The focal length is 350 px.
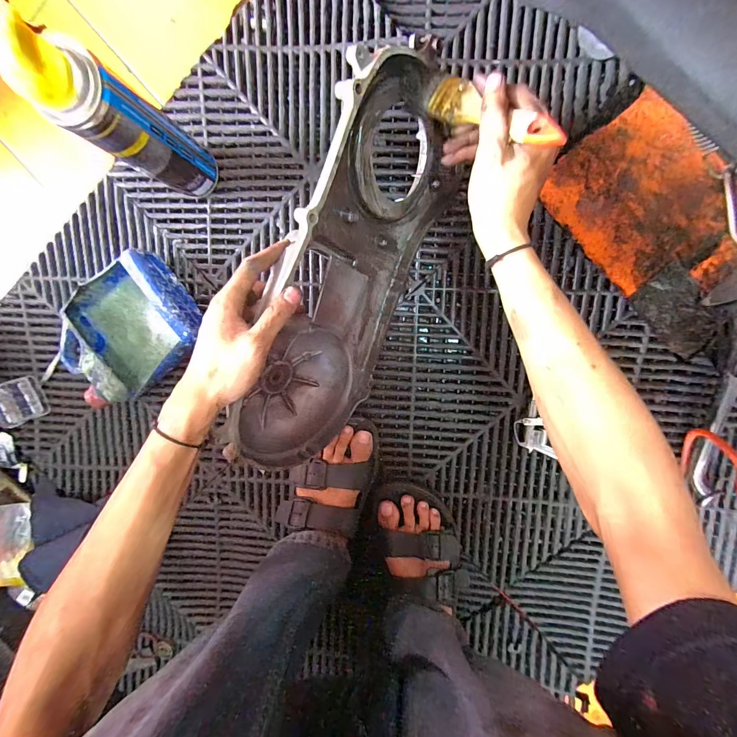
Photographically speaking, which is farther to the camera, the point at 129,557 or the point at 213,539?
the point at 213,539

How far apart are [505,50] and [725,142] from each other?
1.156 ft

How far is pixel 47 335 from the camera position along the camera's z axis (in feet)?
1.77

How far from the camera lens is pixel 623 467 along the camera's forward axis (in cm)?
25.3

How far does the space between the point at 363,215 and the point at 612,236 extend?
31.1cm

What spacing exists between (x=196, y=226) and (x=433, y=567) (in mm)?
561

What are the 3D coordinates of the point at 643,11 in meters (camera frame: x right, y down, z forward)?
(0.140, -0.181, 0.178)

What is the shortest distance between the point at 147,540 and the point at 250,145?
0.47m

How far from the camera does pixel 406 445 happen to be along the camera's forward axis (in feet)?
1.64

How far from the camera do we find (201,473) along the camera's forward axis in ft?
1.75

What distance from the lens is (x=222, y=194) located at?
47.5cm

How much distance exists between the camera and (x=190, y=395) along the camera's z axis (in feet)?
0.97

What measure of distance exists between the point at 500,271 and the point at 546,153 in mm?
99

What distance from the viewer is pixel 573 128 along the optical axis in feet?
1.39

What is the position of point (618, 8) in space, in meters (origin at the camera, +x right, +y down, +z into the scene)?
(0.132, -0.190, 0.185)

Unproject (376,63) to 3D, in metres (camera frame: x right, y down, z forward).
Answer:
(0.007, -0.252, 0.289)

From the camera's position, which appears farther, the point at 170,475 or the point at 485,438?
the point at 485,438

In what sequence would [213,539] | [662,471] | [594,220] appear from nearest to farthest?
[662,471] → [594,220] → [213,539]

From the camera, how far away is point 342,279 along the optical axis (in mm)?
370

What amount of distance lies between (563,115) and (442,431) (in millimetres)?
422

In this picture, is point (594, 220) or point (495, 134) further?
point (594, 220)

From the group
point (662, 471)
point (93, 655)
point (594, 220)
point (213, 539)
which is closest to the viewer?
point (662, 471)

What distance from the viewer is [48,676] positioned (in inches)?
9.64
